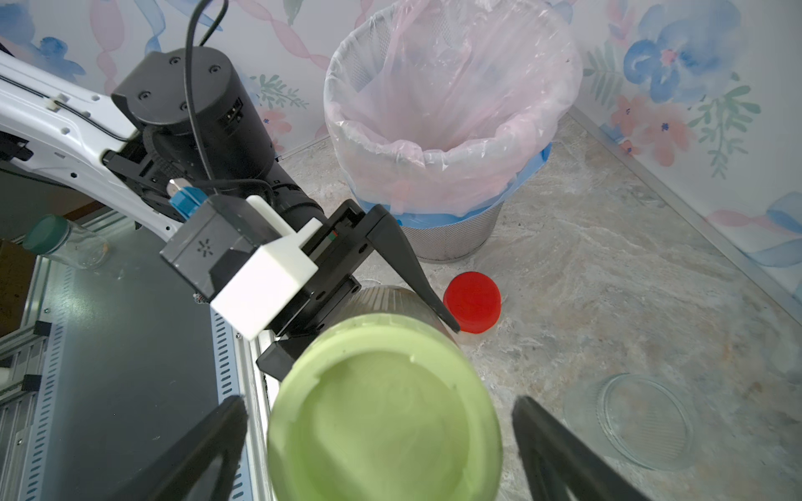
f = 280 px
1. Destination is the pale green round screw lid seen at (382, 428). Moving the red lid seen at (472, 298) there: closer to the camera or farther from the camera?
closer
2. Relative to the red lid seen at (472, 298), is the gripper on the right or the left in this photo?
left
